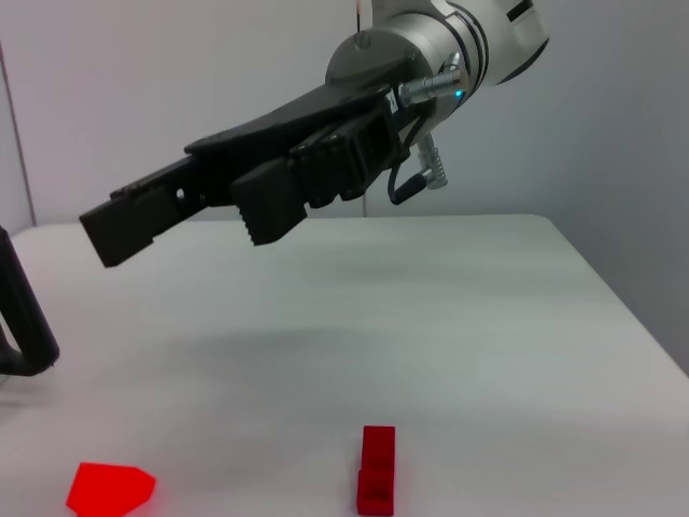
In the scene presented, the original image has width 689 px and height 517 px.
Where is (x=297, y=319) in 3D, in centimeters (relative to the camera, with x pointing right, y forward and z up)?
(-3.0, 48.4, -4.2)

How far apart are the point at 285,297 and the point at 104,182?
1.175 ft

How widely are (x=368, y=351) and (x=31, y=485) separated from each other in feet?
0.678

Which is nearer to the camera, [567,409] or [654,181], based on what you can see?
[567,409]

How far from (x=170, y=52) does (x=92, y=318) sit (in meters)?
0.345

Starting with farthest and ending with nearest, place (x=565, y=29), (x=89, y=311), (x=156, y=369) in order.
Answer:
(x=565, y=29) → (x=89, y=311) → (x=156, y=369)

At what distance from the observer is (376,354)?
16.67 inches

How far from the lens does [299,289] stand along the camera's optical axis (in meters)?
0.541

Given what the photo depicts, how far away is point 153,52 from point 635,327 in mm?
556

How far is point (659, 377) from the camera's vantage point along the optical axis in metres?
0.381

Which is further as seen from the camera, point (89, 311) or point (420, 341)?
point (89, 311)

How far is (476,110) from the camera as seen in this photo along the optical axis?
733mm

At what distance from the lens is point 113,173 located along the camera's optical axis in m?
0.768

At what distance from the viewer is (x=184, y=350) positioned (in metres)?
0.444

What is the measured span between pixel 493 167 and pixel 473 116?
63 mm

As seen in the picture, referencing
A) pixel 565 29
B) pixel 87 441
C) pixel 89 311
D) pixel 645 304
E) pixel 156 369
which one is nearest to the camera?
pixel 87 441

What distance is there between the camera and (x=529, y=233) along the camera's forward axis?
2.174ft

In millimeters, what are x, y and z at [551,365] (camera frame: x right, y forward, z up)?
(129, 399, -62)

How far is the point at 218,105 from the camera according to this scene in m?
0.737

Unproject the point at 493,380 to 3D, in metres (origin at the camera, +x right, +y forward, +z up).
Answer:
(0.091, 0.386, -0.069)

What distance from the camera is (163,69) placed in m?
0.724

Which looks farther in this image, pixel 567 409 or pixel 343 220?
pixel 343 220

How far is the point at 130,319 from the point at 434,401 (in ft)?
0.824
